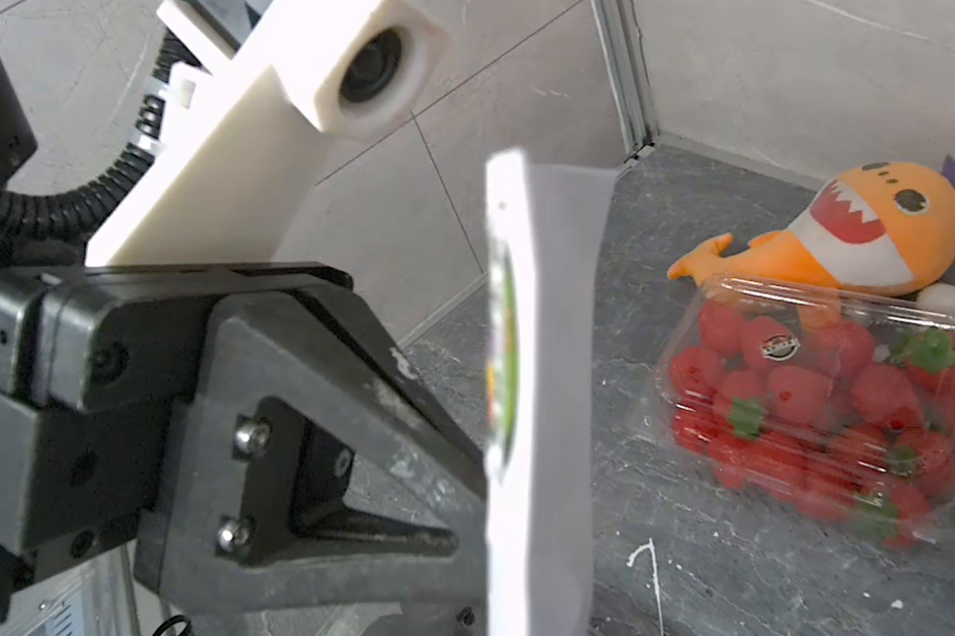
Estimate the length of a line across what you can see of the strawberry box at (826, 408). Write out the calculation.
Physical size ~ 15.9 cm
Opposite edges: (792, 508), (865, 295)
Apparent size = sqrt((865 - 792)**2 + (508 - 295)**2) = 225 px
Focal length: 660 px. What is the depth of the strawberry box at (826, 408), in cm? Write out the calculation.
Depth = focal length * physical size / apparent size = 660 * 15.9 / 225 = 46.6 cm
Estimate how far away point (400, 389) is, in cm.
14.9
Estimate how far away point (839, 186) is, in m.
0.544
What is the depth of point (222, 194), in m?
0.148
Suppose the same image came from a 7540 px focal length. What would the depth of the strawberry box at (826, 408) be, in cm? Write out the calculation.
Depth = focal length * physical size / apparent size = 7540 * 15.9 / 225 = 532.8 cm
